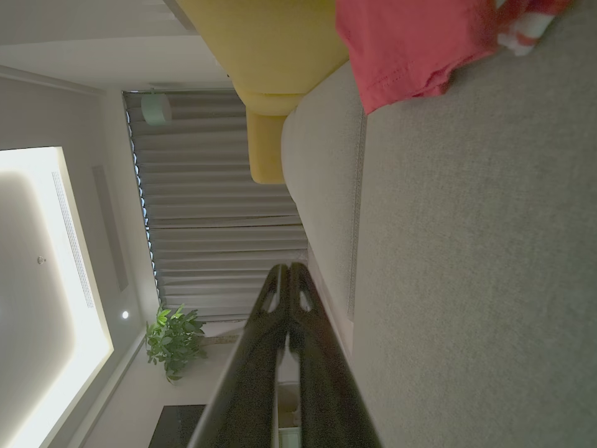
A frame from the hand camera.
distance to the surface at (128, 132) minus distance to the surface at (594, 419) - 3.32 metres
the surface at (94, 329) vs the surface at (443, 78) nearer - the surface at (443, 78)
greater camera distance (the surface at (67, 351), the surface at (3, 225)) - the surface at (67, 351)
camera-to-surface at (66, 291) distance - 2.56 metres
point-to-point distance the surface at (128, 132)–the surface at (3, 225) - 1.76 metres
